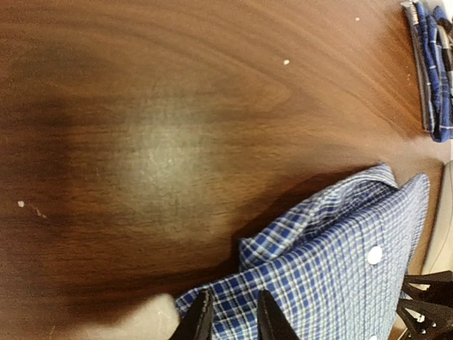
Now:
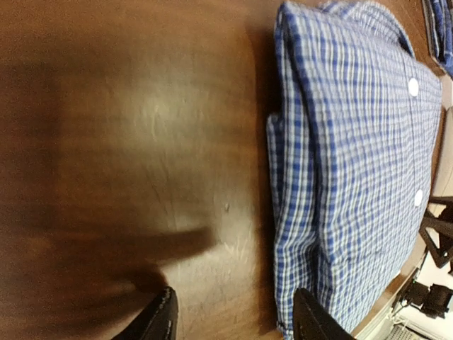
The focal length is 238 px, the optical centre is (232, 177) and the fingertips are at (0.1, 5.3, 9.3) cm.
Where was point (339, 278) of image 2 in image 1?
out of view
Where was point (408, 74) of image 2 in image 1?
[369, 244]
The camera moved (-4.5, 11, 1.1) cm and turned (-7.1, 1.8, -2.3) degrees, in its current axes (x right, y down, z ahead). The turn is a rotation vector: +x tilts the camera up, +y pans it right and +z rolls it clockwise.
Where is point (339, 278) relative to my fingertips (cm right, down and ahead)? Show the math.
Same point in image 1: out of view, so can't triangulate
Estimated depth ≈ 10.6 cm
Right of the camera ≈ 5.5 cm
Down from the camera ≈ 5.1 cm
Offset = (right, down, depth) - fingertips = (5.5, 5.1, 10.6) - (0.1, 5.3, 9.3) = (5.4, -0.2, 1.3) cm
If I closed now, would that point be between the fingertips? no
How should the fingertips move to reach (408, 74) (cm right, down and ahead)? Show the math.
Same point in image 1: (369, 244)
Lens distortion: too large to triangulate
Estimated depth ≈ 13.2 cm
Right of the camera ≈ 13.1 cm
Down from the camera ≈ -7.7 cm
Offset = (right, down, depth) - fingertips = (13.1, -7.7, 13.2) - (0.1, 5.3, 9.3) = (13.0, -13.0, 3.9) cm
If I closed now, would that point be between the fingertips? no
